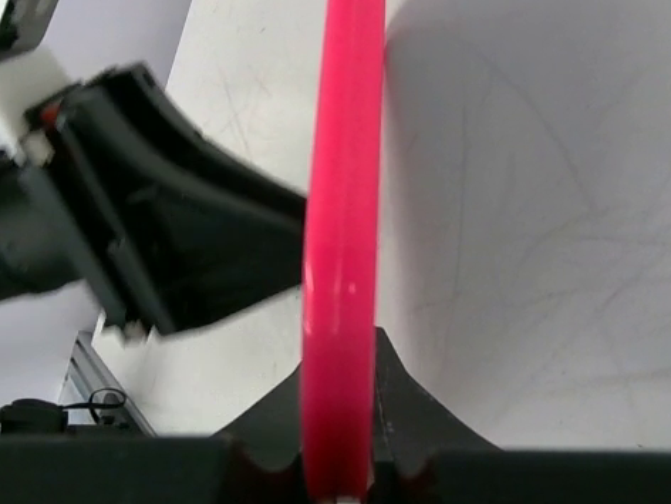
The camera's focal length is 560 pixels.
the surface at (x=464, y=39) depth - 367 mm
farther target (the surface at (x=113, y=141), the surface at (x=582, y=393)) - the surface at (x=582, y=393)
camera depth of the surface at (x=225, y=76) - 658 mm
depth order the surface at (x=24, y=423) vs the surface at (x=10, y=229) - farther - the surface at (x=24, y=423)
